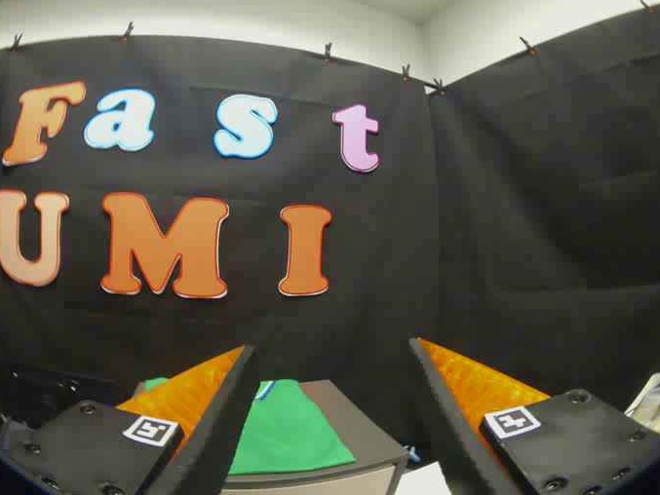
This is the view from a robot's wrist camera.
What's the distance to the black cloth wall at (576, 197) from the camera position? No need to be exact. 0.9 metres
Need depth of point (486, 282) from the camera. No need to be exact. 1.3 metres
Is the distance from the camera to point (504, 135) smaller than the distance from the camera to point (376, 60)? Yes
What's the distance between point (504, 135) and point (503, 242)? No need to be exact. 0.6 metres
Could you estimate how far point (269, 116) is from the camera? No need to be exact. 1.1 metres
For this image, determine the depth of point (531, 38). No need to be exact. 1.2 metres
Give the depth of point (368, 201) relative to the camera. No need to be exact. 1.3 metres
